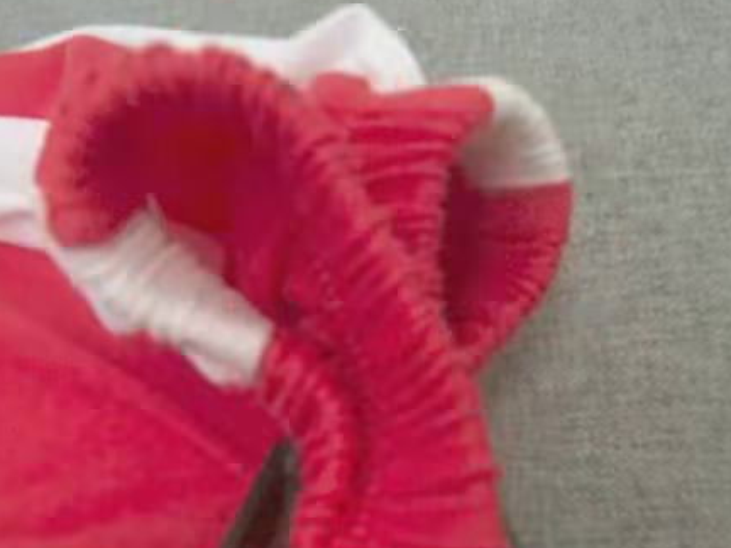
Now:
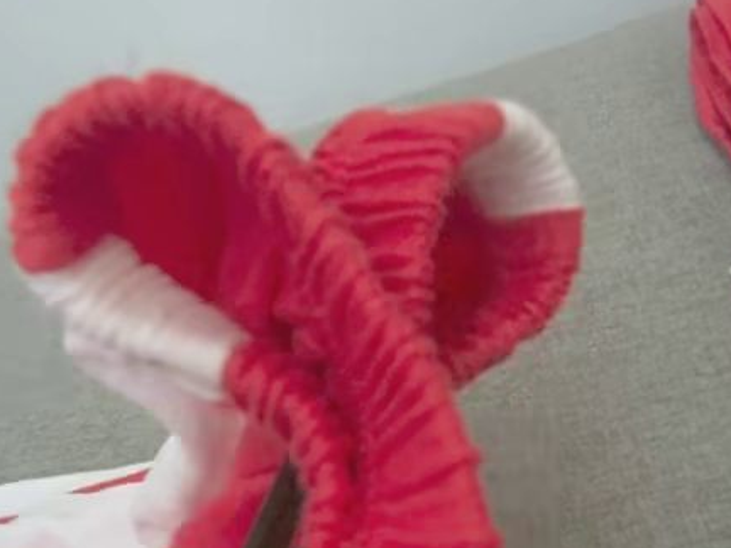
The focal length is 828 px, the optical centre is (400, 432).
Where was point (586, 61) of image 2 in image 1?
out of view
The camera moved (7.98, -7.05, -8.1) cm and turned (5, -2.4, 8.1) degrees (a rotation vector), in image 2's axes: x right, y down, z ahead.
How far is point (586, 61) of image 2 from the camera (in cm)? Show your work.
Match in image 1: out of view, so can't triangulate
Estimated depth ≈ 34.4 cm
